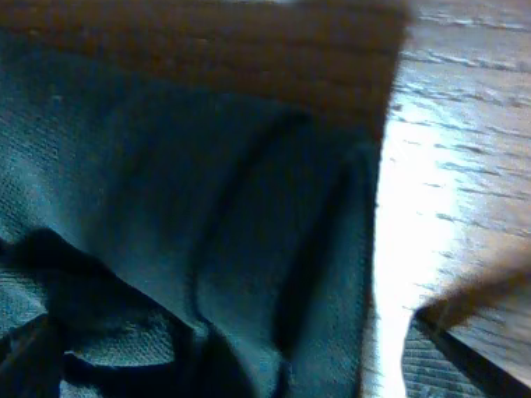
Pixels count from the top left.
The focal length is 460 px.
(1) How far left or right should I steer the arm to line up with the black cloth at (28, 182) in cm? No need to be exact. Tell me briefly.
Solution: About 4 cm to the left.
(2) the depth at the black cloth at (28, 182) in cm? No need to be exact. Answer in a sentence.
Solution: It's about 9 cm away.
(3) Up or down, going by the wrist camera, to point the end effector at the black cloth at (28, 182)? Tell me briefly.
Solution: Should be up.
